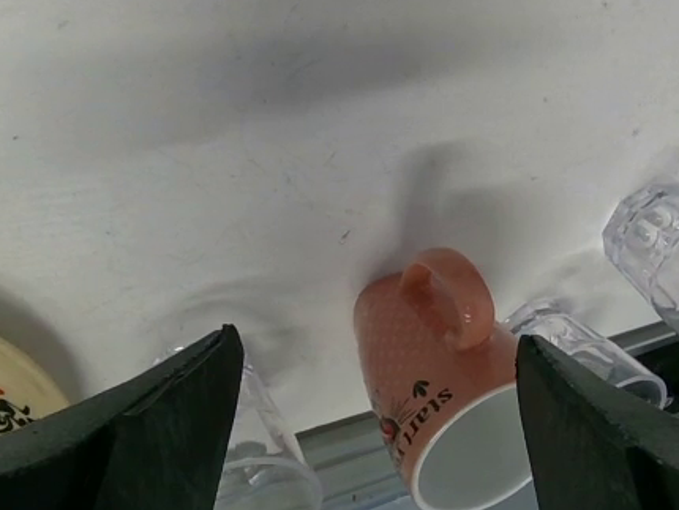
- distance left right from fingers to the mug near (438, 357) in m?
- Relative to the jaws, the side-to-side position of the mug near (438, 357) is 0.018 metres right.
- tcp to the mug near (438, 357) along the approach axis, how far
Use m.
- The fingertips would draw level with the mug near (438, 357) after a forward move of 0.034 metres.
